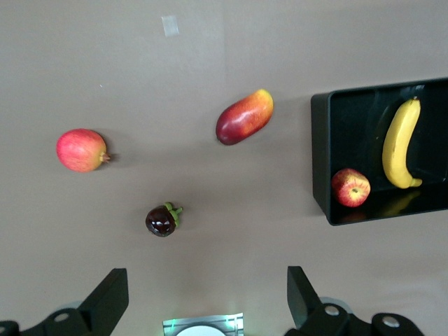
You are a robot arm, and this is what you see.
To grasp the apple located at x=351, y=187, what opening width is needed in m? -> around 0.074 m
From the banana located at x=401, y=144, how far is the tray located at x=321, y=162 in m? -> around 0.175 m
